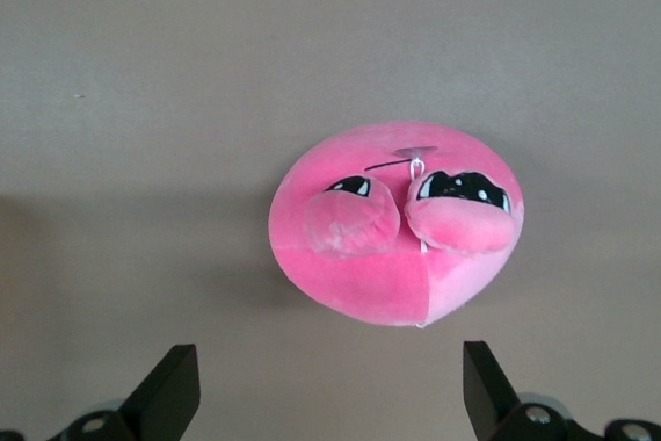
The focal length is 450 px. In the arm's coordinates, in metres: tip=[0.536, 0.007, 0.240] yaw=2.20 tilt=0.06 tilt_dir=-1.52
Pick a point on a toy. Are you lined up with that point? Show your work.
Toy: pixel (396, 218)
Going straight down, the gripper lands at: (350, 272)
Offset right in the picture: about 0.026 m
Offset up in the picture: about 0.038 m
Picture right, in the arm's axes = (cos(yaw), sin(yaw)) = (cos(2.20), sin(2.20)) = (-0.589, 0.808)
Picture up, in the arm's axes = (-sin(yaw), cos(yaw)) = (-0.808, -0.589)
Move = offset right * picture right + offset up * picture up = 0.026 * (-0.589, 0.808) + 0.038 * (-0.808, -0.589) = (-0.046, -0.001) m
Goal = tip + move = (0.536, 0.007) + (-0.046, -0.001) = (0.490, 0.006) m
Length of the move = sqrt((-0.046)^2 + (-0.001)^2) = 0.046 m
Lined up (within 0.02 m)? 0.046 >= 0.02, so no
